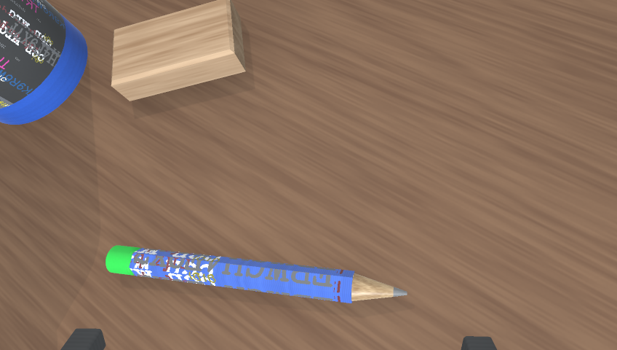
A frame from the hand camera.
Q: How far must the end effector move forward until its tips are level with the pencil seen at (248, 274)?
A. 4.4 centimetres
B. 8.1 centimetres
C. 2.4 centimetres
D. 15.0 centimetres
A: C
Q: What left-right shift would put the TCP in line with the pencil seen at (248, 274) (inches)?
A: Left 0.5 inches
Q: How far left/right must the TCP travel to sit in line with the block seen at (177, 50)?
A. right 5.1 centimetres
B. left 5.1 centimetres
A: B
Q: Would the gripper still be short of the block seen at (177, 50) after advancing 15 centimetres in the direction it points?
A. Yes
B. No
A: B
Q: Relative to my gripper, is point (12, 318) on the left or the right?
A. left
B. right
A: A
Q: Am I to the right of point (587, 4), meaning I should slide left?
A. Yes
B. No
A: B
